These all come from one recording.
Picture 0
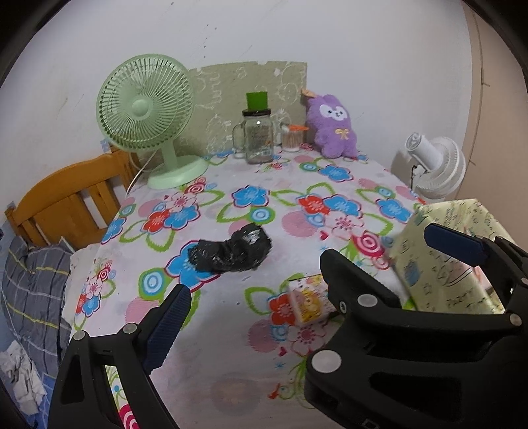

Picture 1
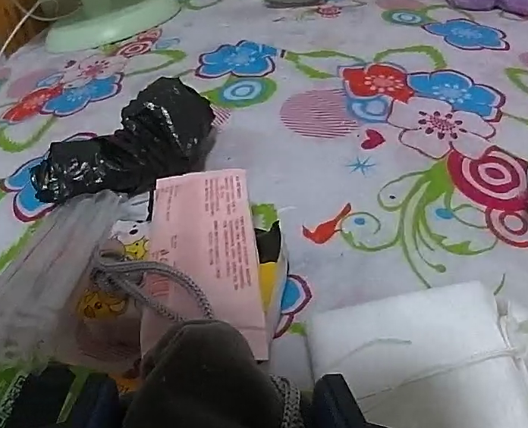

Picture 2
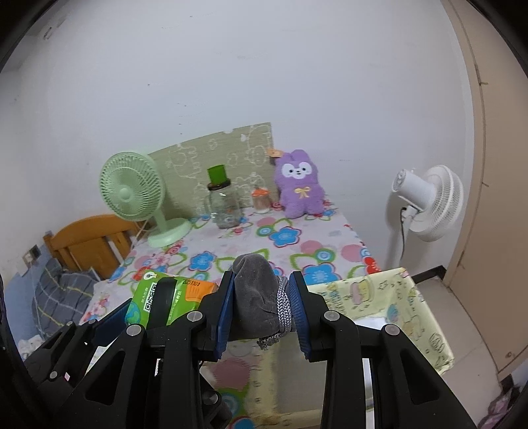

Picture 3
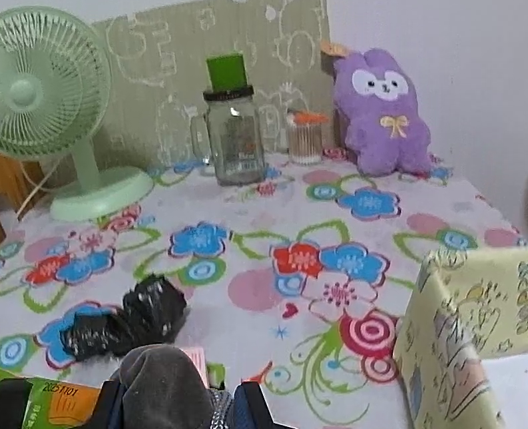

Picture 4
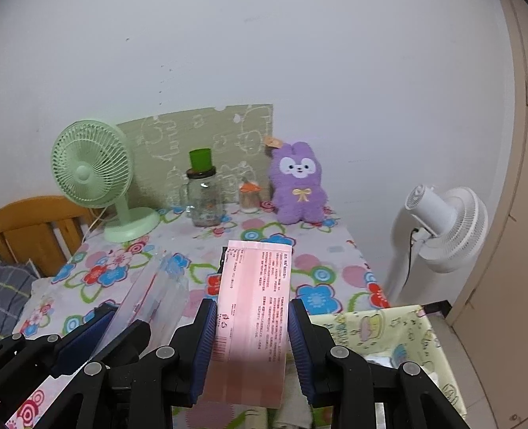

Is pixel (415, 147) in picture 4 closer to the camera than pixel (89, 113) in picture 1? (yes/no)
no
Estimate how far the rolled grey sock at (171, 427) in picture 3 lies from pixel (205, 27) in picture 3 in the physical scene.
approx. 64.8 centimeters
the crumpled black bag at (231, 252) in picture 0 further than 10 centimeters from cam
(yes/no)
yes
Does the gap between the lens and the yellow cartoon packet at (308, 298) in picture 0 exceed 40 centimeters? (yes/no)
no
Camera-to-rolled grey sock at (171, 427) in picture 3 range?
approx. 9.7 centimeters
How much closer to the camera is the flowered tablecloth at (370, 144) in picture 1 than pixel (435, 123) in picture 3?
45.6 centimeters
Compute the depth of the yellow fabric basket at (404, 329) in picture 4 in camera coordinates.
approx. 23.3 centimeters
